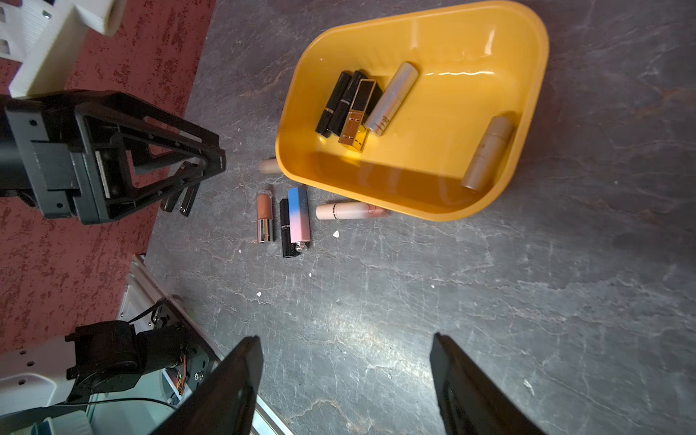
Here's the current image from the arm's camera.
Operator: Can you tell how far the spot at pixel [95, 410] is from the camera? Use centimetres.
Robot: 60.7 centimetres
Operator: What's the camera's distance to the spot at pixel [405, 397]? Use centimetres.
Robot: 24.3 centimetres
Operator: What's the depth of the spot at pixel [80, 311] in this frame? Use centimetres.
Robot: 57.0 centimetres
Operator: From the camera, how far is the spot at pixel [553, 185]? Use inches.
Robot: 8.1 inches
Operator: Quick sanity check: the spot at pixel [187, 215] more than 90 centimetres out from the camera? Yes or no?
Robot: No
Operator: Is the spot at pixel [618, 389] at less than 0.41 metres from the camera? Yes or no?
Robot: Yes
